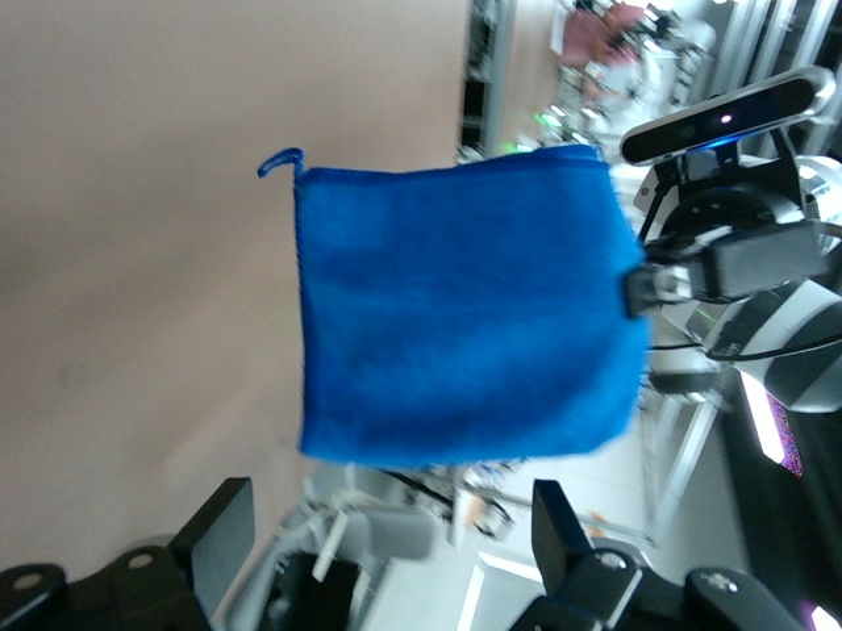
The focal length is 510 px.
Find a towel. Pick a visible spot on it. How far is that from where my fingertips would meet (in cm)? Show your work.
Where the fingertips would meet: pixel (393, 514), depth ≈ 16.4 cm
Towel: pixel (469, 331), depth ≈ 23.6 cm
Ahead = object depth - fingertip depth = 23.6 - 16.4 = 7.2 cm
Right of the fingertips ≈ 3.1 cm
Down from the fingertips ≈ -5.7 cm
Total distance = sqrt(ahead^2 + right^2 + down^2) = sqrt(7.2^2 + 3.1^2 + (-5.7)^2) = 9.7 cm
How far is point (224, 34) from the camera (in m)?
0.558
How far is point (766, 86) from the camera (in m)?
0.306
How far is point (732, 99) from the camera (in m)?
0.314
